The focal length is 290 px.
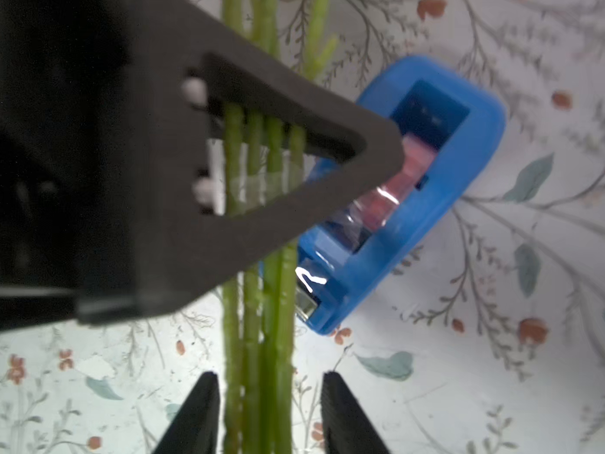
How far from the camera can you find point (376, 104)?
0.121 metres

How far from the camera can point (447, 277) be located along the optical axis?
0.156 metres

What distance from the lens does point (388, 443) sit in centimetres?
15.2

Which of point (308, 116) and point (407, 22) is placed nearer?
point (308, 116)

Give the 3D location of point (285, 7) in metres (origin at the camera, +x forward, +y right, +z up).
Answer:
(0.187, -0.012, 0.132)

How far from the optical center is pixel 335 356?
16.0cm

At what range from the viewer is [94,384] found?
18.1cm

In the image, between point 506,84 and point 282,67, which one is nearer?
point 282,67

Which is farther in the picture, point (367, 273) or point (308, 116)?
point (367, 273)

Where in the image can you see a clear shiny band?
(263, 180)

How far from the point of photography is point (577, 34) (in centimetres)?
15.9

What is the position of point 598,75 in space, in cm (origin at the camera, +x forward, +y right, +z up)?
(15.6, 14.1, 6.8)

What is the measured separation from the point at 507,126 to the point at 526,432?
0.135m

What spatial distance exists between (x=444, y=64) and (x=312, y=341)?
15.8 centimetres

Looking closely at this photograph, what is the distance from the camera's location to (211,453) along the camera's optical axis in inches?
3.28

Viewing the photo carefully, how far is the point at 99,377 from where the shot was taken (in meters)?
0.180

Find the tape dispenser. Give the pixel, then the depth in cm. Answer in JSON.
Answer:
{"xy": [456, 149], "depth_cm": 11.4}

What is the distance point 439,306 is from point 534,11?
0.150 meters

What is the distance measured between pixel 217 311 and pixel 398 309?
0.336 ft
